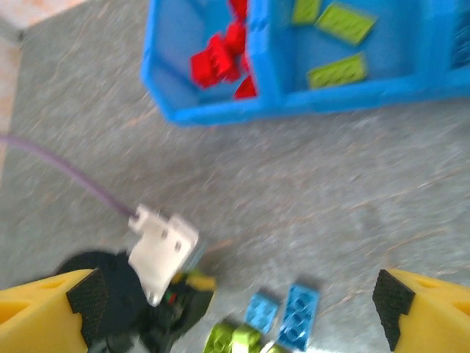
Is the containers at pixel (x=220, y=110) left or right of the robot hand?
The lateral correction needed for the containers at pixel (x=220, y=110) is to the left.
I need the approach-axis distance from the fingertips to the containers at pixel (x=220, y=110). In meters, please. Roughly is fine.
Depth-wise, along the approach, the containers at pixel (x=220, y=110) lies in front of the fingers by 0.29 m.
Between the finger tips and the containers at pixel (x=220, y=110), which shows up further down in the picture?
In the picture, the finger tips appear further down.
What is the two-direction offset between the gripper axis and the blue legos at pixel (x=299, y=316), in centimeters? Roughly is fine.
In the gripper frame, pointing the fingers straight at the blue legos at pixel (x=299, y=316) calls for a shift of 7 cm right and 20 cm down.
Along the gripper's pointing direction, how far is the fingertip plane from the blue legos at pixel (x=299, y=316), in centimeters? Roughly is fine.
The gripper's remaining advance to be level with the blue legos at pixel (x=299, y=316) is 14 cm.
